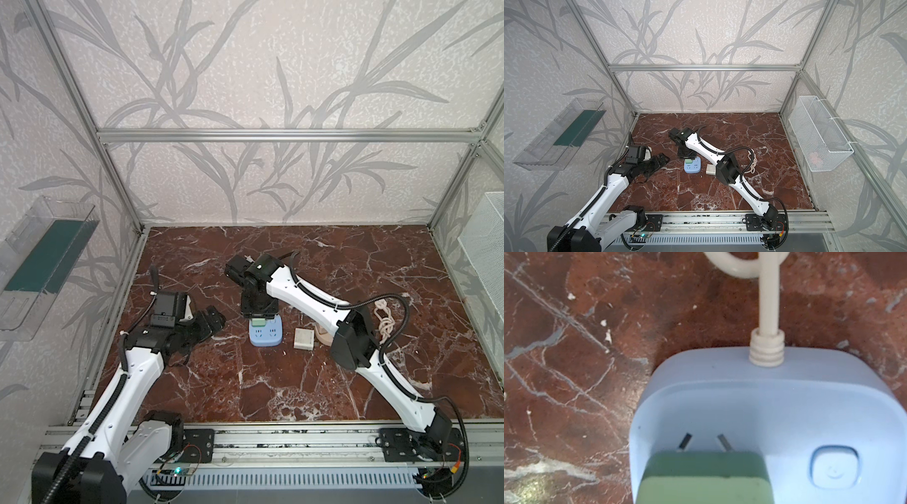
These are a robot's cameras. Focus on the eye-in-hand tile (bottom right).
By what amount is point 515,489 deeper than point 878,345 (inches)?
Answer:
roughly 1.8 inches
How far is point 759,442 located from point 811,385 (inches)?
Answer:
roughly 1.0 inches
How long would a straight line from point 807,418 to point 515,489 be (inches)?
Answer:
roughly 6.0 inches
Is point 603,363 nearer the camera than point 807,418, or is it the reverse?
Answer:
point 807,418
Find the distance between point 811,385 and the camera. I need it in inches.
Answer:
roughly 4.1 inches
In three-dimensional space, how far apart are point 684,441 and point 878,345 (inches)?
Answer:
roughly 3.2 inches
